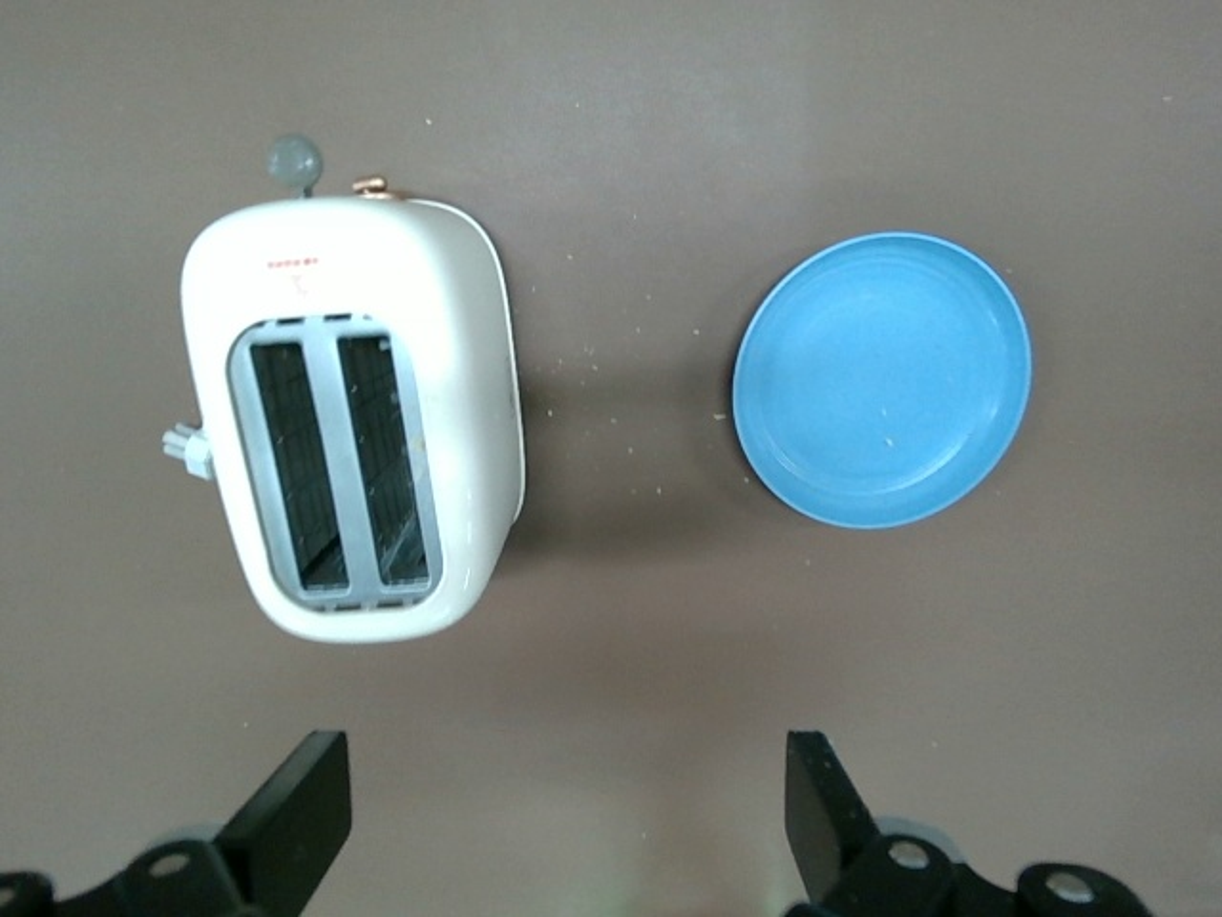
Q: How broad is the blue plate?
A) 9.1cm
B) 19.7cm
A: B) 19.7cm
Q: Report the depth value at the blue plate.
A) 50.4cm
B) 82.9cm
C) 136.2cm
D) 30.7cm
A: A) 50.4cm
